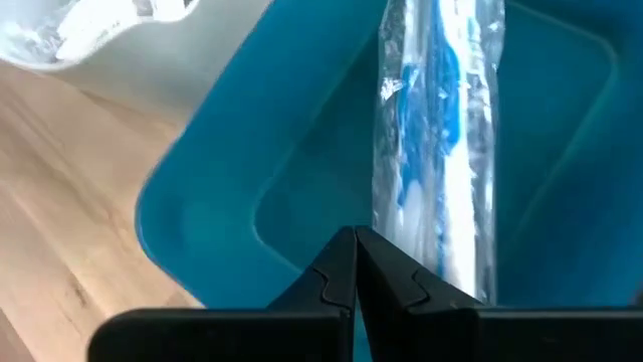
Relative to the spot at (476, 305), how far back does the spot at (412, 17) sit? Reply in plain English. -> Roughly 63 mm.
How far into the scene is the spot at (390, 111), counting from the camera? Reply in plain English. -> Roughly 126 mm from the viewpoint.
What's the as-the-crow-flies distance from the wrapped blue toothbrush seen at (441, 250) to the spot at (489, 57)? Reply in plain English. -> About 73 mm, straight-line.
